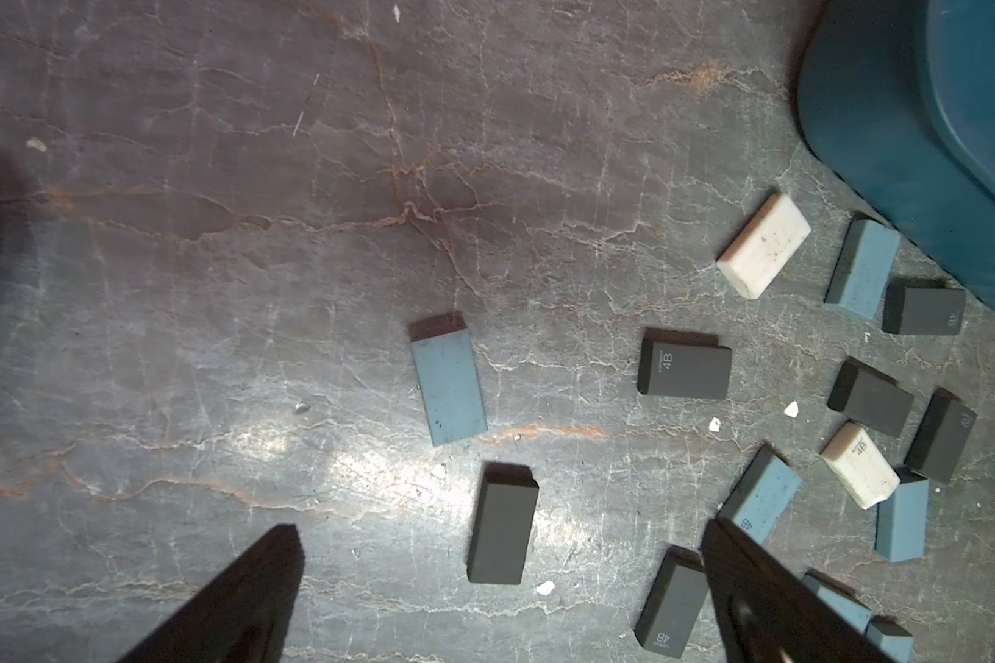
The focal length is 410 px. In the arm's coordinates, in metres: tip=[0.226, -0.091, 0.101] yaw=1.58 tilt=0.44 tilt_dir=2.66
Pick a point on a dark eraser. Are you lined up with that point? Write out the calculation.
Dark eraser: pixel (678, 595)
Spot straight below the gripper: (459, 419)
Gap right in the picture ~ 0.111 m
Gap up in the picture ~ -0.095 m
Picture right, in the arm's axes = (cos(yaw), sin(yaw)) = (cos(1.58), sin(1.58)) = (-0.009, 1.000)
Picture up, in the arm's axes = (-sin(yaw), cos(yaw)) = (-1.000, -0.009)
Move = gap right * picture right + gap up * picture up = 0.111 * (-0.009, 1.000) + (-0.095) * (-1.000, -0.009) = (0.094, 0.112) m
Target = tip + move = (0.226, -0.091) + (0.094, 0.112) = (0.320, 0.021) m
Distance to move = sqrt(0.094**2 + 0.112**2) = 0.146 m
Lined up (within 0.02 m)? 0.146 >= 0.02, so no
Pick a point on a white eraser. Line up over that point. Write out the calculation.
White eraser: pixel (751, 262)
Spot straight below the gripper: (459, 419)
Gap right in the picture ~ 0.143 m
Gap up in the picture ~ 0.063 m
Picture right, in the arm's axes = (cos(yaw), sin(yaw)) = (cos(1.58), sin(1.58)) = (-0.009, 1.000)
Picture up, in the arm's axes = (-sin(yaw), cos(yaw)) = (-1.000, -0.009)
Move = gap right * picture right + gap up * picture up = 0.143 * (-0.009, 1.000) + 0.063 * (-1.000, -0.009) = (-0.064, 0.142) m
Target = tip + move = (0.226, -0.091) + (-0.064, 0.142) = (0.162, 0.051) m
Distance to move = sqrt((-0.064)**2 + 0.142**2) = 0.156 m
Lined up before moving (within 0.02 m)? 0.156 >= 0.02, so no
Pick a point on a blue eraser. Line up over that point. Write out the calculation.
Blue eraser: pixel (873, 242)
Spot straight below the gripper: (459, 419)
Gap right in the picture ~ 0.217 m
Gap up in the picture ~ 0.072 m
Picture right, in the arm's axes = (cos(yaw), sin(yaw)) = (cos(1.58), sin(1.58)) = (-0.009, 1.000)
Picture up, in the arm's axes = (-sin(yaw), cos(yaw)) = (-1.000, -0.009)
Move = gap right * picture right + gap up * picture up = 0.217 * (-0.009, 1.000) + 0.072 * (-1.000, -0.009) = (-0.074, 0.216) m
Target = tip + move = (0.226, -0.091) + (-0.074, 0.216) = (0.152, 0.125) m
Distance to move = sqrt((-0.074)**2 + 0.216**2) = 0.228 m
Lined up before moving (within 0.02 m)? 0.228 >= 0.02, so no
